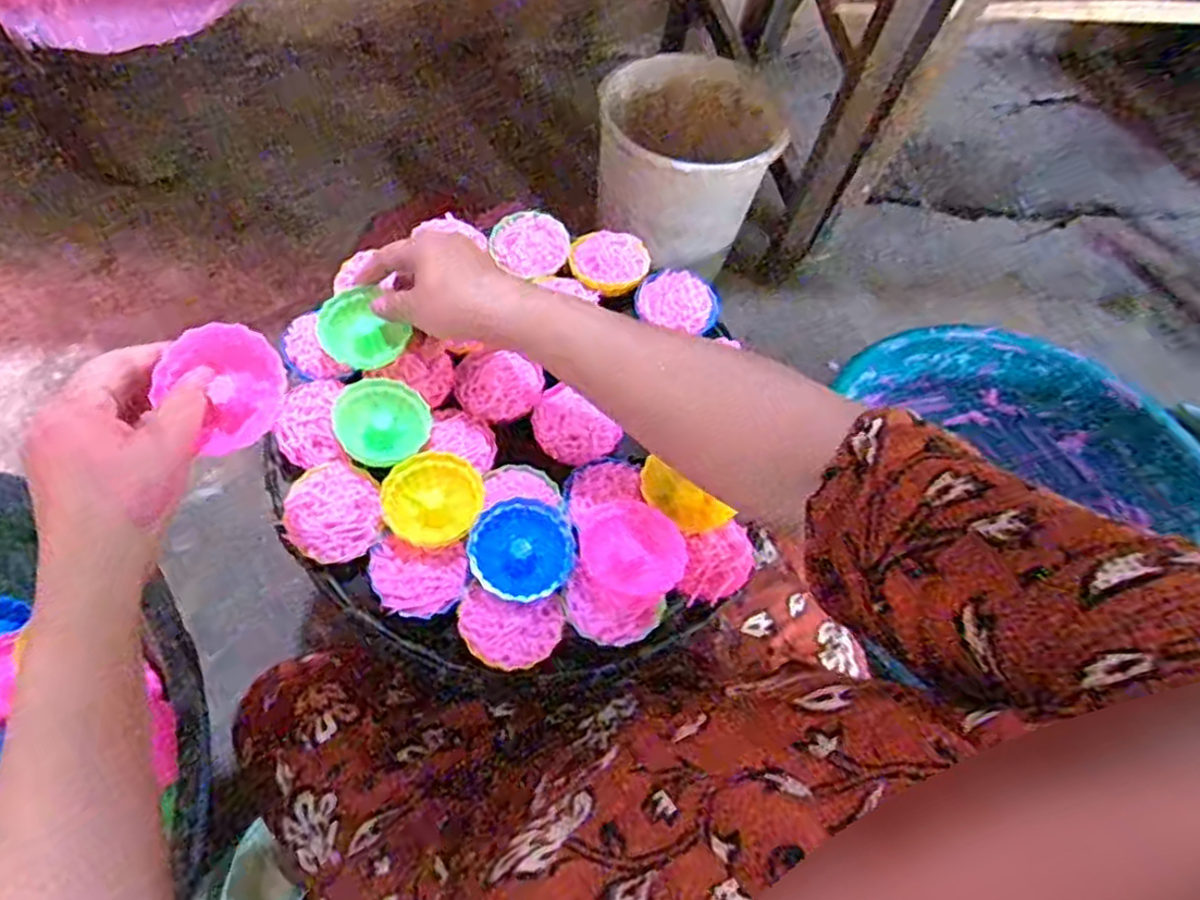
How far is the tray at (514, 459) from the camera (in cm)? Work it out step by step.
Opposite edges: (291, 322), (691, 630)
Real size ≈ 34.0 cm
Size in pixels = √((691 − 291)² + (630 − 322)²) = 505 px
Focal length ≈ 760 px
Depth = focal length × real size ÷ size in pixels = 760 × 34.0 ÷ 505 = 51.2 cm
